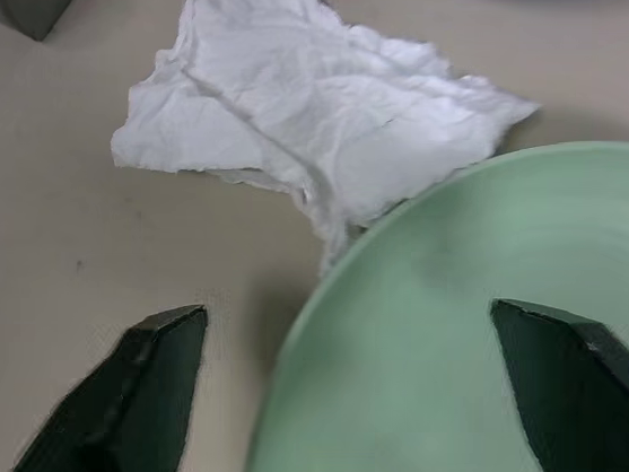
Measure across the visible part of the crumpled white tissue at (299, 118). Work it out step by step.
Actual size ≈ 9.4 cm
Opposite edges: (167, 49), (429, 186)
Size in the image = √((429 - 167)² + (186 - 49)²) = 296 px
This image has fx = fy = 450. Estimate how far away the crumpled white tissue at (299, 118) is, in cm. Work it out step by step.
Distance from the camera = focal length · actual size / size in the image = 450 · 9.4 / 296 = 14.3 cm
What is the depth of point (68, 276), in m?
0.134
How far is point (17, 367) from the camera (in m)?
0.130
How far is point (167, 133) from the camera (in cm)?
13.8
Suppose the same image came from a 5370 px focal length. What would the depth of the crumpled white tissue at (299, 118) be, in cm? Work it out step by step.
Distance from the camera = focal length · actual size / size in the image = 5370 · 9.4 / 296 = 170.5 cm
